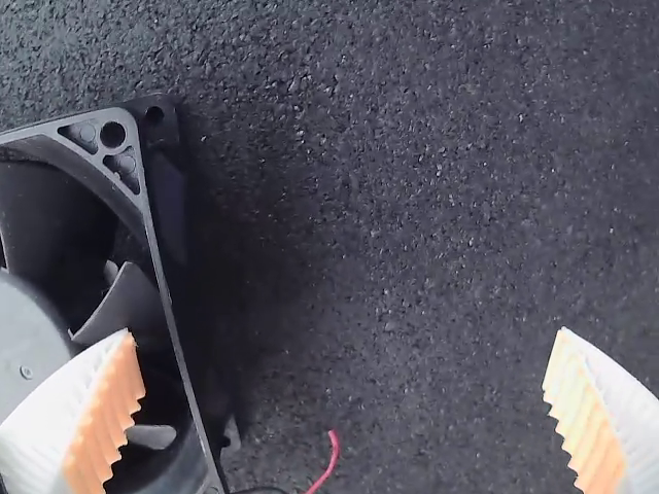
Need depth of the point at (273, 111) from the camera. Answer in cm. 11.8 centimetres
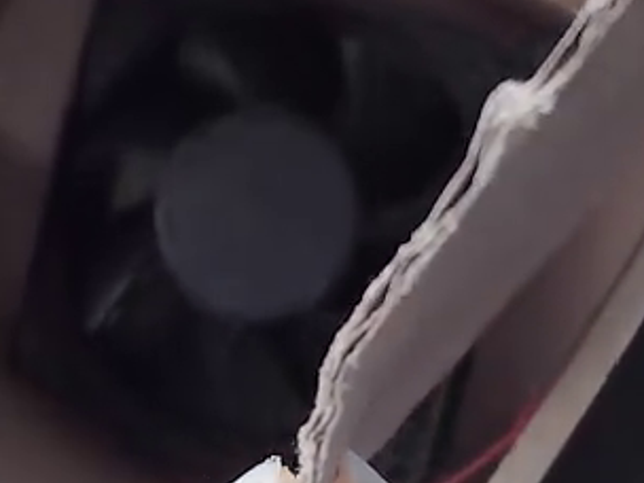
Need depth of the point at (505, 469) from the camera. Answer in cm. 16.0 centimetres
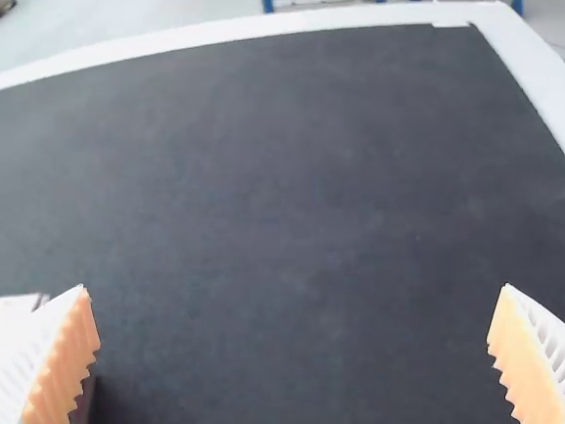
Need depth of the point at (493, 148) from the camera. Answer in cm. 53.4 centimetres
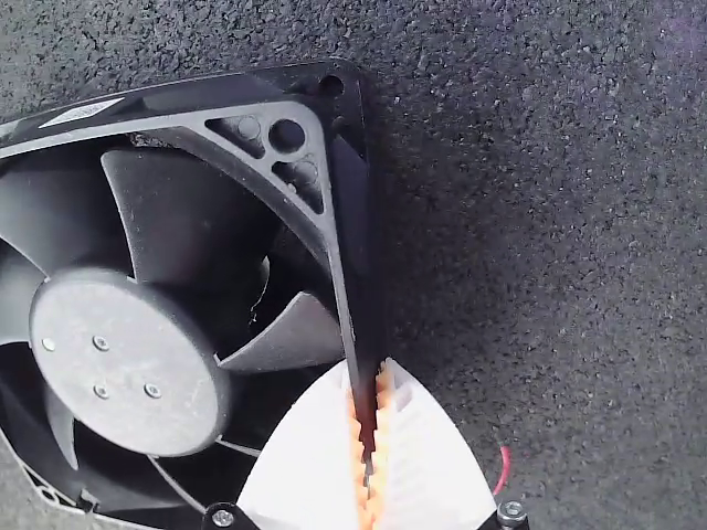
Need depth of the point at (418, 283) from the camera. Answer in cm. 11.8 centimetres
